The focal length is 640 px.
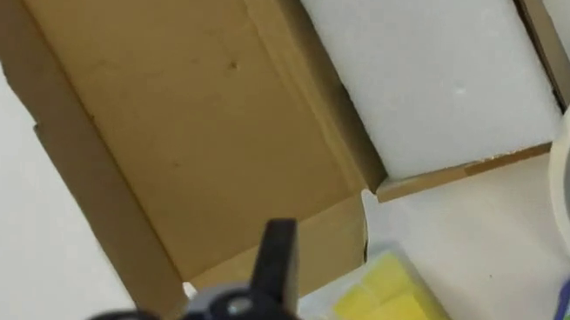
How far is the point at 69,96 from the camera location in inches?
14.30

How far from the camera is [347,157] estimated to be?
0.38 metres

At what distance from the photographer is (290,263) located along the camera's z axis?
13.4cm

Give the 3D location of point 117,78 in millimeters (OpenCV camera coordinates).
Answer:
(-92, -45, 368)

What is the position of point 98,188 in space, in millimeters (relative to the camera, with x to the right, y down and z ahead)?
(-100, 16, 359)

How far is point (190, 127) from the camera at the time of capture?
1.232ft

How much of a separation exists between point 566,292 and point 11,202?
1.729 feet

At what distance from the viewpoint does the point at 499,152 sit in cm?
31.7

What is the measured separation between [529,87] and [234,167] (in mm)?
177

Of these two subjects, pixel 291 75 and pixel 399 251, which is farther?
pixel 399 251

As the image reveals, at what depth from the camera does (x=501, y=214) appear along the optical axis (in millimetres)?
388

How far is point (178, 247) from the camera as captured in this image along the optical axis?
0.39 metres

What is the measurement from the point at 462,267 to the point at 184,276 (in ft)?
0.60

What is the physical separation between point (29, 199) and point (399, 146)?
1.392ft

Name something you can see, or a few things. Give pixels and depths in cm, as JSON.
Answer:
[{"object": "brown lid", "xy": [159, 56], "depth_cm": 36.6}, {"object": "paper", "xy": [412, 12], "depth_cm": 30.8}]

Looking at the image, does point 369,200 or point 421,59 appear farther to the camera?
point 369,200

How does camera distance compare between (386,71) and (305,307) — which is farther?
(305,307)

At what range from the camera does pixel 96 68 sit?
1.202 feet
